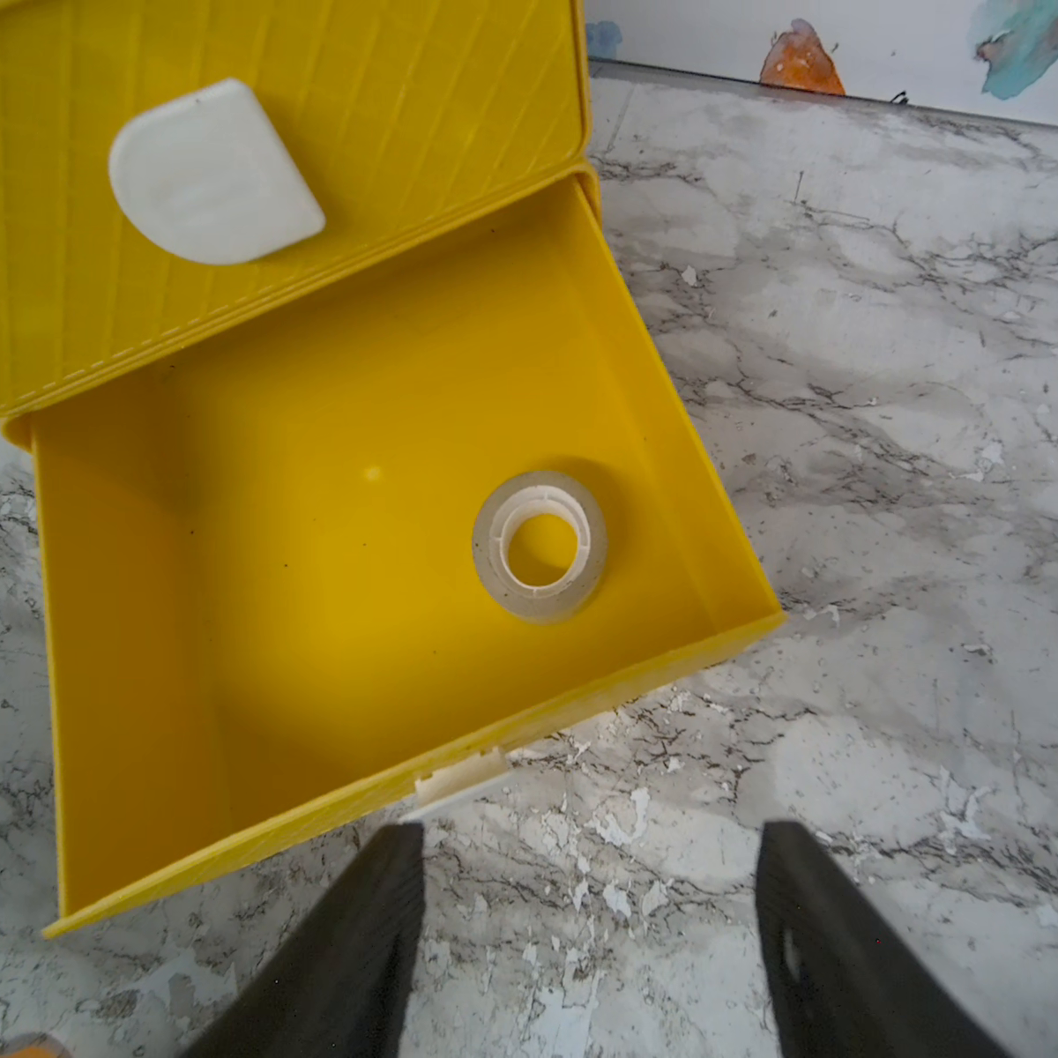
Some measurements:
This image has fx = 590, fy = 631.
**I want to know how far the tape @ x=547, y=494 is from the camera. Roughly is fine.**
0.20 m

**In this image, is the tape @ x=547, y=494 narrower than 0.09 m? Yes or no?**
Yes

